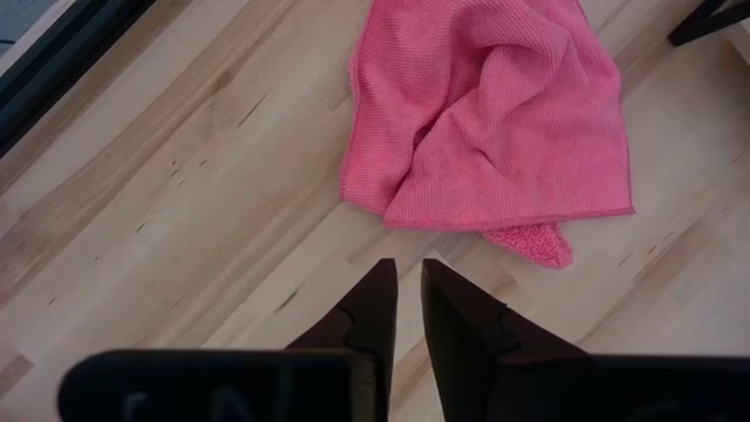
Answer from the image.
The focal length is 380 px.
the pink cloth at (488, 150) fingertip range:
16 centimeters.
